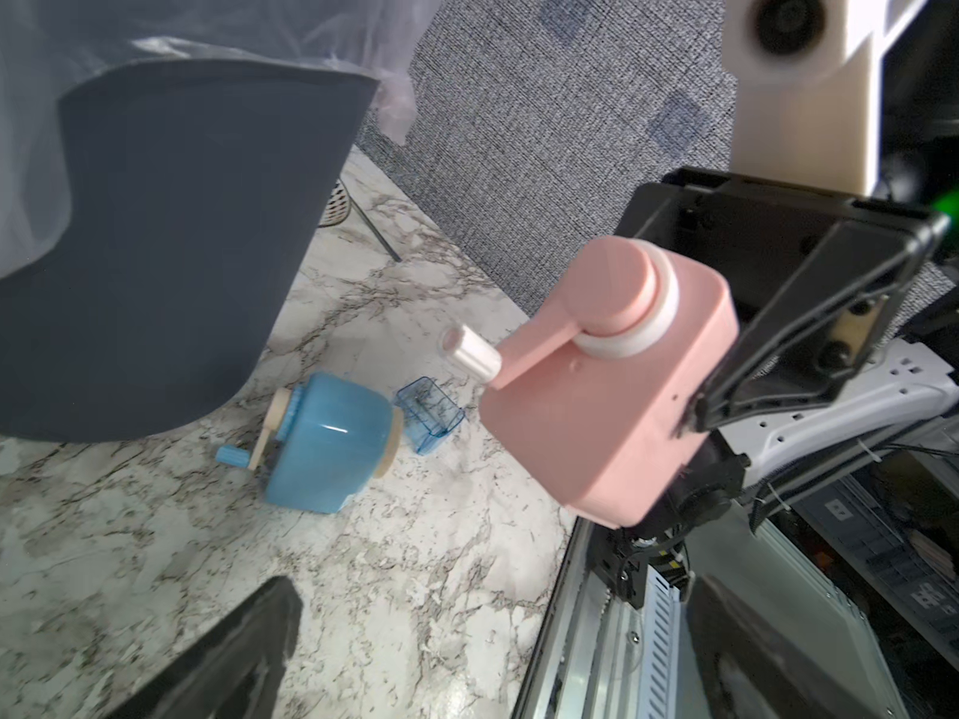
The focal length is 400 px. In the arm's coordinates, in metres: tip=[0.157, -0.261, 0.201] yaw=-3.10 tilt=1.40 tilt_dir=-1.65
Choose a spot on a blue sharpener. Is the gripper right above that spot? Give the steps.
Blue sharpener: pixel (327, 441)
Spot straight below the gripper: below the picture
Offset right in the picture: about -0.031 m
Offset up in the picture: about 0.115 m
Picture right, in the arm's axes = (cos(yaw), sin(yaw)) = (cos(-3.10), sin(-3.10)) = (-0.999, -0.042)
Picture up, in the arm's axes = (-sin(yaw), cos(yaw)) = (0.042, -0.999)
Move = offset right * picture right + offset up * picture up = -0.031 * (-0.999, -0.042) + 0.115 * (0.042, -0.999) = (0.036, -0.114) m
Goal = tip + move = (0.157, -0.261) + (0.036, -0.114) = (0.193, -0.375) m
Length of the move = sqrt(0.036^2 + (-0.114)^2) = 0.120 m
Lined up (within 0.02 m)? 0.120 >= 0.02, so no
